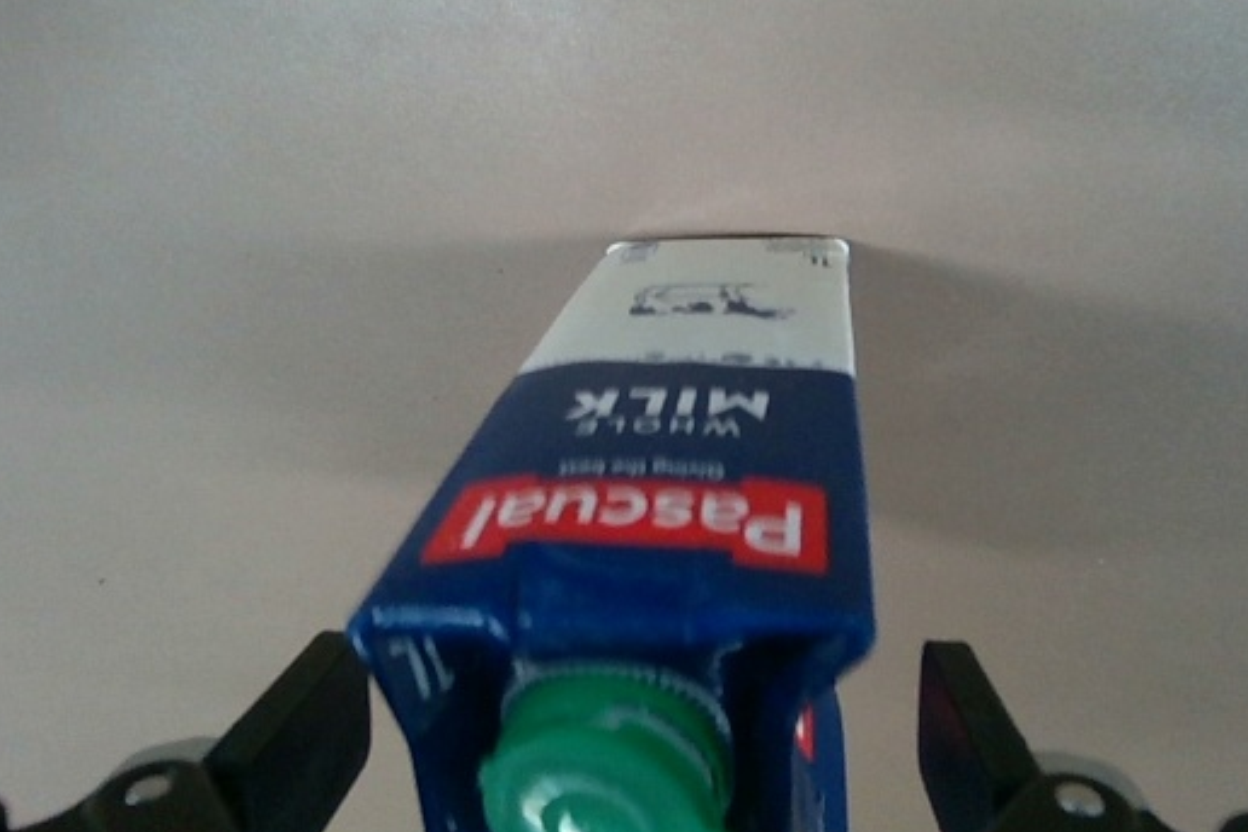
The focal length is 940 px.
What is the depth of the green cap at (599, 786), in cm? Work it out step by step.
Real size ≈ 2.9 cm
Endpoints: (482, 786), (729, 786)
Apparent size = 729 - 482 = 247 px
Distance = focal length × real size / apparent size = 940 × 2.9 / 247 = 11.0 cm
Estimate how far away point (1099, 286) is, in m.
0.284
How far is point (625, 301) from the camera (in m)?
0.225
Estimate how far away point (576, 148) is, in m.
0.288
